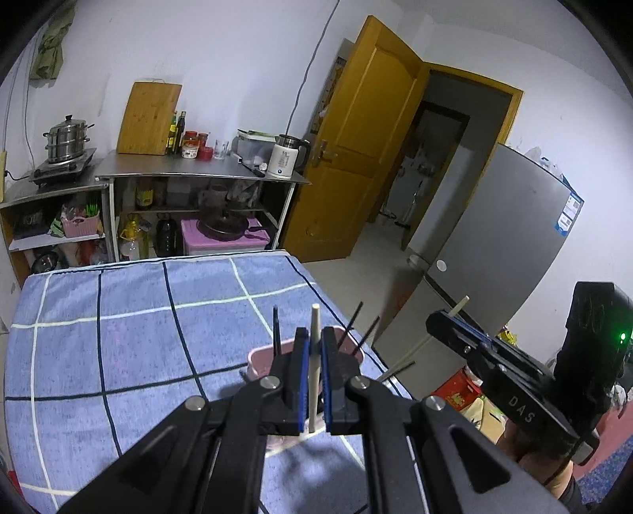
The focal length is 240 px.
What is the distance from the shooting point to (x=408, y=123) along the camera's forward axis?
158.9cm

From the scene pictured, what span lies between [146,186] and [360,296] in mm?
1703

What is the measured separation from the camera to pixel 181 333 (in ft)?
1.237

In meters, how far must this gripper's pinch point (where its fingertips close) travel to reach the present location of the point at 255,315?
0.373

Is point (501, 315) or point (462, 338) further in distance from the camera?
point (501, 315)

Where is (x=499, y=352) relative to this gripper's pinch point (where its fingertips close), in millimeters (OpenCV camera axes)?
(145, 27, 9)

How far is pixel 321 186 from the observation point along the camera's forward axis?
1575 millimetres

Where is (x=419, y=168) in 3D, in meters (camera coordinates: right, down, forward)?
(1.728, -1.670, 3.427)

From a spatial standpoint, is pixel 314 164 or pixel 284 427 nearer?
pixel 284 427

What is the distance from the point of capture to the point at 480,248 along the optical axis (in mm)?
899

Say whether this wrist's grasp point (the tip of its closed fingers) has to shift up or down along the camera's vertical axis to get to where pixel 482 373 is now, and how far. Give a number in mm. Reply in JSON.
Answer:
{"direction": "down", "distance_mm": 25}

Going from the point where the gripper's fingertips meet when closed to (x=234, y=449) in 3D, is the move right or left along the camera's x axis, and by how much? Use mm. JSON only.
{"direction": "left", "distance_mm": 20}

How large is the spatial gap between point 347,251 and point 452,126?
221.8 centimetres

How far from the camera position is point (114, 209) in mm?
831

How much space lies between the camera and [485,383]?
0.102 m

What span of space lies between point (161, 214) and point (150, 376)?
135.8 centimetres

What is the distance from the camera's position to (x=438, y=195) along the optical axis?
2.586m

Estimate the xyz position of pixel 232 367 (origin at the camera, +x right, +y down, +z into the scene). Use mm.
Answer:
(-135, 160, 366)

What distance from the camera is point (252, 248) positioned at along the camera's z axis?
56.94 inches

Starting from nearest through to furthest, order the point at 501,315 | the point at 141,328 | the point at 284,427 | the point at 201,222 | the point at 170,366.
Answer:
the point at 284,427 → the point at 170,366 → the point at 141,328 → the point at 501,315 → the point at 201,222

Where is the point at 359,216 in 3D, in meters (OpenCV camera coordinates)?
(0.401, -0.476, 2.039)

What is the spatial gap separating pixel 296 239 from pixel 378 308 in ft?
2.704

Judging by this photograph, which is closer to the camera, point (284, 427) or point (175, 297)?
point (284, 427)

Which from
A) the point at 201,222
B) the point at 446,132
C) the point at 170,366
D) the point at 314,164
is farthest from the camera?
the point at 446,132

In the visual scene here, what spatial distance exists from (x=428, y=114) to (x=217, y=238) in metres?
3.178

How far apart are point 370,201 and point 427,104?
197.0cm

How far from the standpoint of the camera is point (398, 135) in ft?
5.344
